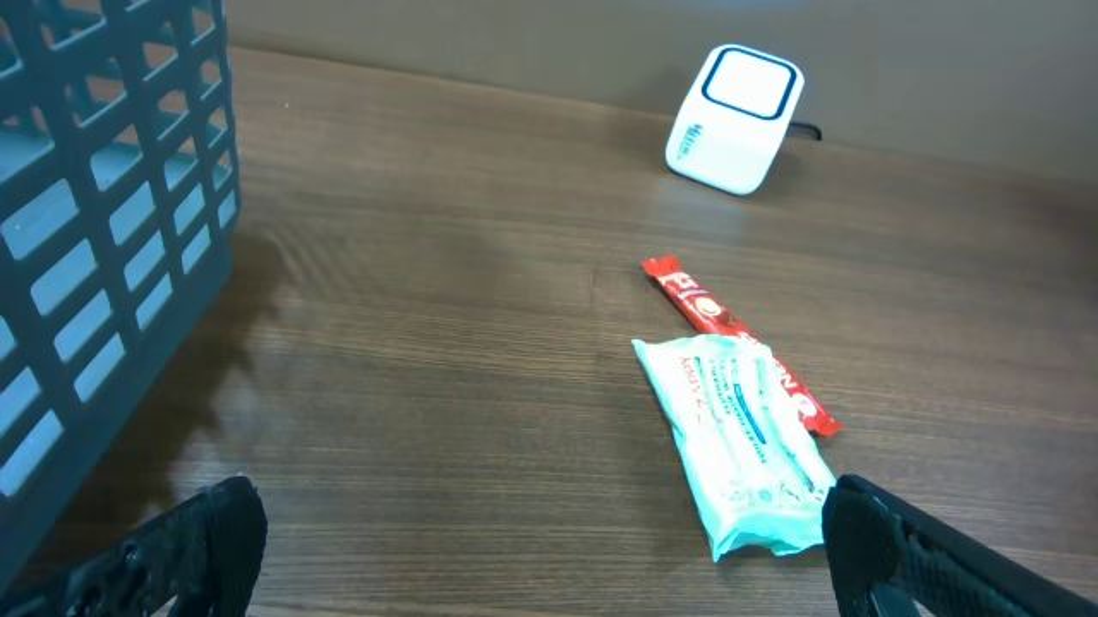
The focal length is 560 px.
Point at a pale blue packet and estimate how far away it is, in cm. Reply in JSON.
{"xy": [760, 479], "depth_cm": 25.2}
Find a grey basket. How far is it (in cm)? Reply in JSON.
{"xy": [120, 179], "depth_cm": 19.1}
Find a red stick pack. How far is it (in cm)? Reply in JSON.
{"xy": [707, 314], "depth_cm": 35.2}
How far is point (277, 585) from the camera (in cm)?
21.0
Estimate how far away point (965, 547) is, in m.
0.068
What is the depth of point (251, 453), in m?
0.246
